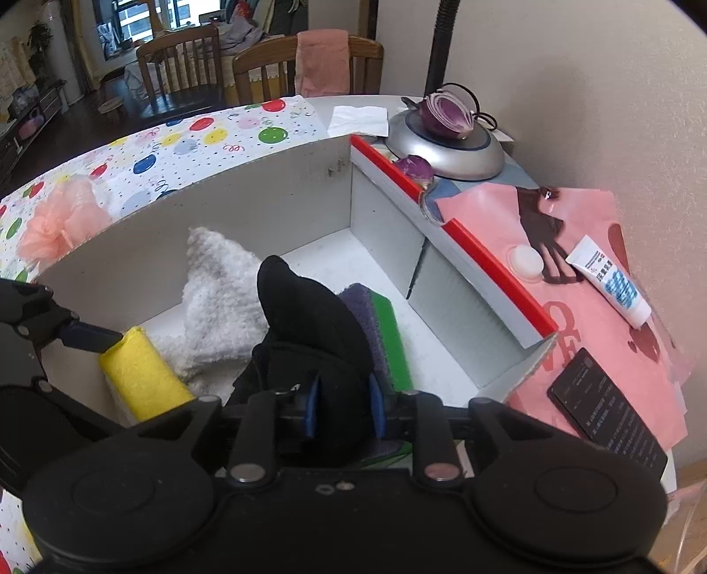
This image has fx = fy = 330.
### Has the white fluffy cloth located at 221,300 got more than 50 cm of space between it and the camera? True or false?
False

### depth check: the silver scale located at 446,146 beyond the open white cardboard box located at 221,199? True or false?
True

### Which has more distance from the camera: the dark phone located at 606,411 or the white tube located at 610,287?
The white tube

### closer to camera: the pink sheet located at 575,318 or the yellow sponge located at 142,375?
The yellow sponge

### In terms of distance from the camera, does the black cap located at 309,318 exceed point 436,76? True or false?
False

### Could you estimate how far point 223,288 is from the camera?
Roughly 22.4 cm

